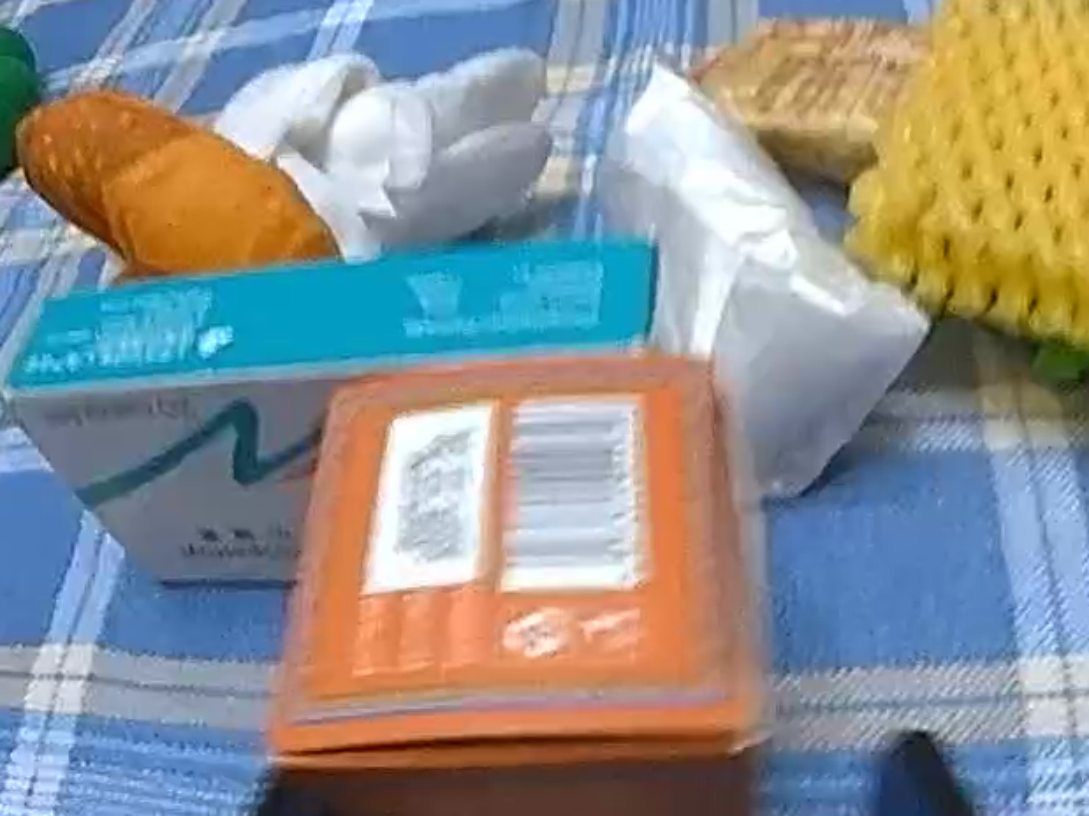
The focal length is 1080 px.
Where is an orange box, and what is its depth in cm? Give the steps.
Position in the image: (519, 656)
Opposite edges: (290, 626), (756, 622)
Span in pixels = √((756 − 290)² + (626 − 622)²) = 466 px
Real span ≈ 4.4 cm
Depth = focal length × real span / span in pixels = 1080 × 4.4 / 466 = 10.2 cm
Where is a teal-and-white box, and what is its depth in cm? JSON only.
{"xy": [178, 403], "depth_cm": 12.7}
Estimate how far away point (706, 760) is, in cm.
9.0
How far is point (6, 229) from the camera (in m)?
0.244
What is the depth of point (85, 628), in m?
0.165
